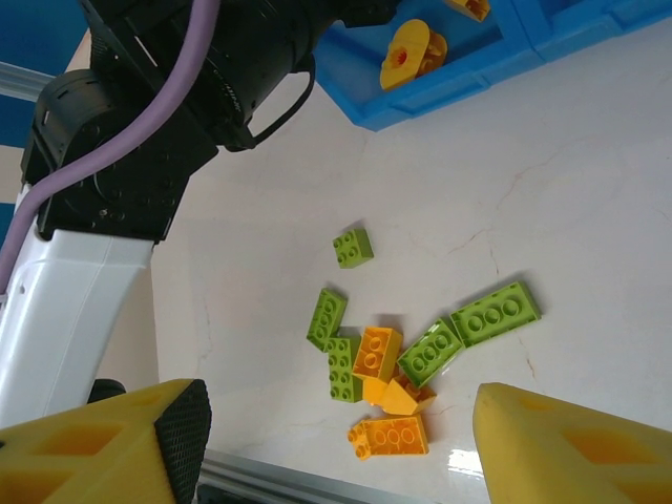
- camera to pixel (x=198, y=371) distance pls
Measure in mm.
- 659 millimeters
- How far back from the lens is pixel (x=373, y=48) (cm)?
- 38.0 centimeters
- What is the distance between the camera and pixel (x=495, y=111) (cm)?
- 33.2 centimeters
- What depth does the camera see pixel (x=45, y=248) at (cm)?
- 18.9 centimeters
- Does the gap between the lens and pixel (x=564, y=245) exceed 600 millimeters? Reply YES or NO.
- NO
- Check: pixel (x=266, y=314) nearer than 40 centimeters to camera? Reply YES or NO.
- NO
